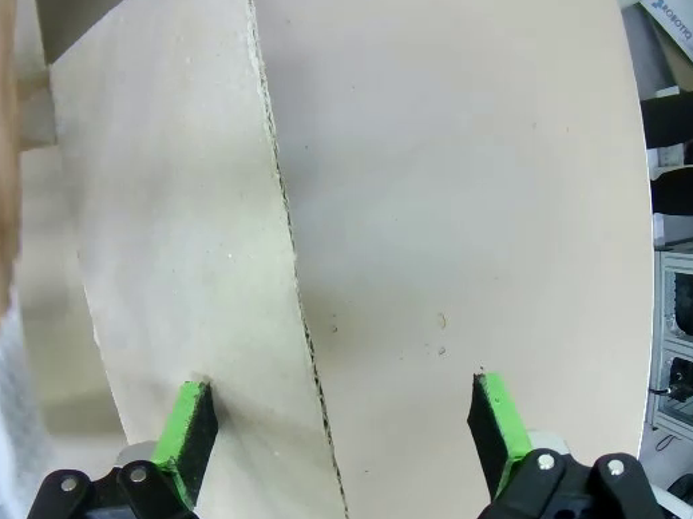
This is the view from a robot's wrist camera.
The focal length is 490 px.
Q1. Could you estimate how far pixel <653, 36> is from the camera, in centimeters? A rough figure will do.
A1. Depth: 127 cm.

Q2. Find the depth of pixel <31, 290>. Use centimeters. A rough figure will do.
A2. It's roughly 27 cm from the lens.

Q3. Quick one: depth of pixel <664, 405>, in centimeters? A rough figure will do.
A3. Somewhere near 140 cm.

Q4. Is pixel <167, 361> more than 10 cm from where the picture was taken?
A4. Yes

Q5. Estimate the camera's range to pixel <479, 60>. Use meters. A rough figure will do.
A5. That's 0.32 m.

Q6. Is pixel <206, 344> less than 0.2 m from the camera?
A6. Yes

